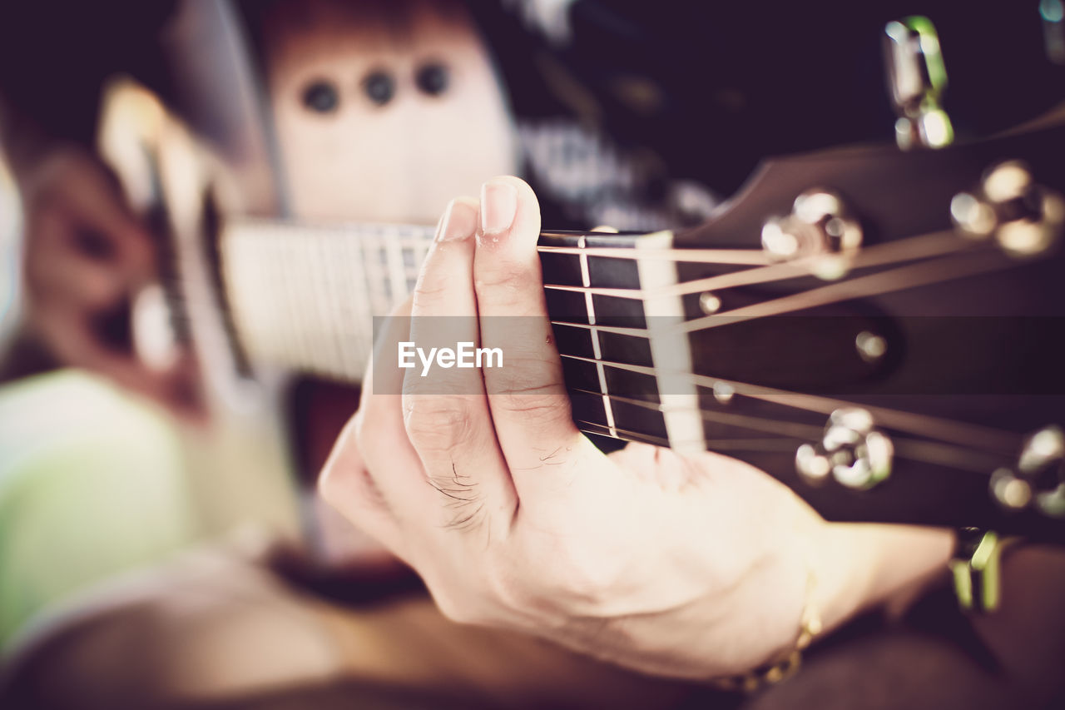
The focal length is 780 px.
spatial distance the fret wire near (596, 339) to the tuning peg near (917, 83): 8.3 centimeters
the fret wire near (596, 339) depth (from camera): 17.7 centimeters
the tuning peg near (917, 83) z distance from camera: 15.4 centimeters
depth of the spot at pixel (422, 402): 18.4 centimeters
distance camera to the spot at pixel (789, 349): 15.7 centimeters
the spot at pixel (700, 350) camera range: 16.6 centimeters
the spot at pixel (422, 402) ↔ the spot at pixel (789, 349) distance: 8.4 centimeters
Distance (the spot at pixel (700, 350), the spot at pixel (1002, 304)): 5.6 centimeters
